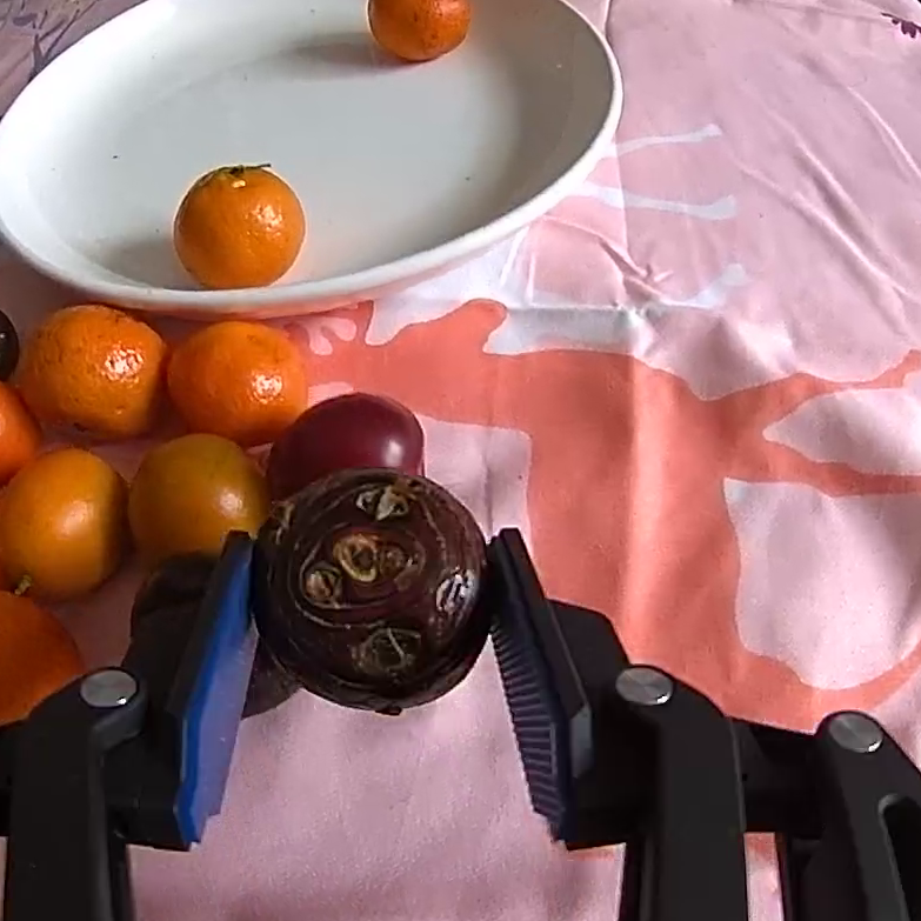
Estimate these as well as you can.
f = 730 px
- Which vertical direction in the frame gets the white plate at pixel (x=412, y=165) over to the dark chestnut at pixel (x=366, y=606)?
= down
- Relative to where the white plate at pixel (x=412, y=165) is, is the dark chestnut closer to the lens or farther from it?
= closer
- Is the dark chestnut narrow enough to fit in the gripper, which opens to 1.4 centimetres? Answer yes or no.
= no
